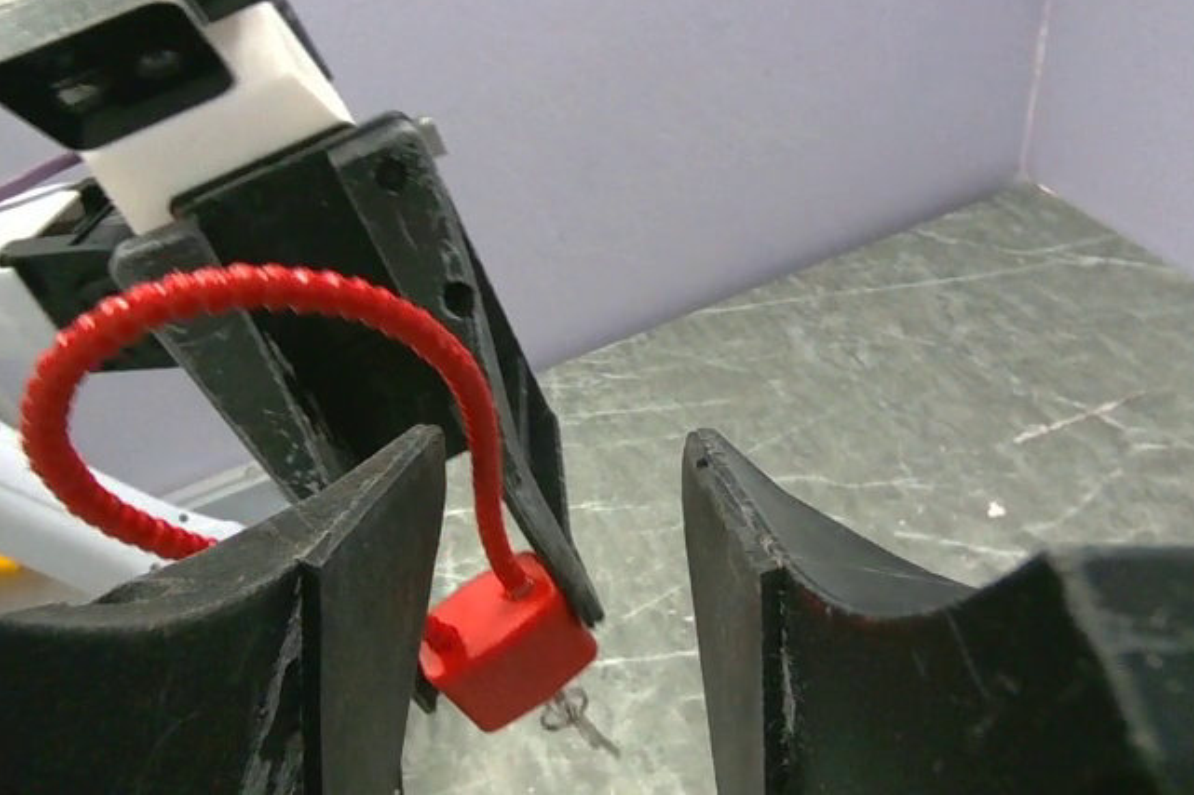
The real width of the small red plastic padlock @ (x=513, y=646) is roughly 3.2 centimeters.
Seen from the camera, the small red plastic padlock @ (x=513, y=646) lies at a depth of 17.3 centimeters.
